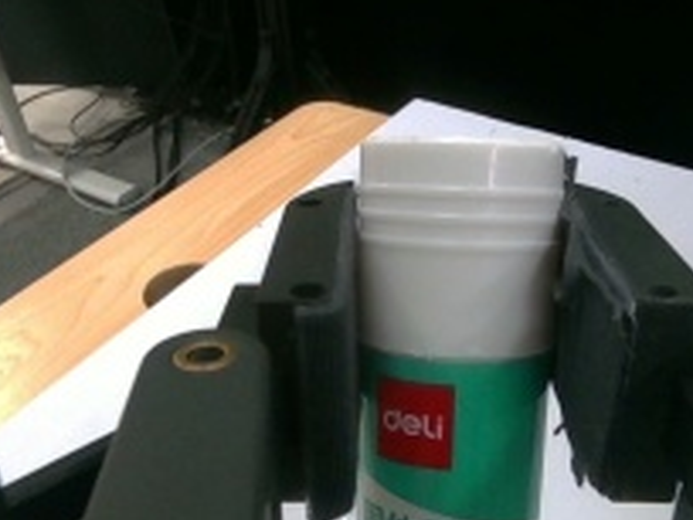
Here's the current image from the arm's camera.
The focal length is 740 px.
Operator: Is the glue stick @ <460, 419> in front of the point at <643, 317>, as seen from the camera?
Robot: No
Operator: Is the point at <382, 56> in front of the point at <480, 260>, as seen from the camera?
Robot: No
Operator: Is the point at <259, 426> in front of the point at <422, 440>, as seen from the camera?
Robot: Yes
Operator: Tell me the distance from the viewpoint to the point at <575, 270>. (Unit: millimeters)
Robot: The camera sees the point at <575, 270> at a depth of 96 mm.
